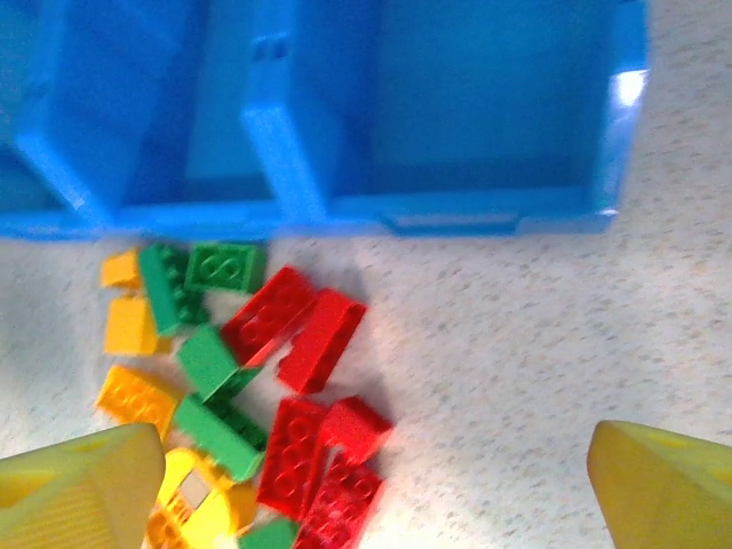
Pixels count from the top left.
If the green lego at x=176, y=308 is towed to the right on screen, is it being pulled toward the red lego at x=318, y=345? yes
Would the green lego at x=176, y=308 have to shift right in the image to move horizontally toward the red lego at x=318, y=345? yes
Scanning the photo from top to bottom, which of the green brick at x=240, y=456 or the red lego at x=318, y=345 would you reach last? the green brick
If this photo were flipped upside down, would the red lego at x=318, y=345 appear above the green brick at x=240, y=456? no
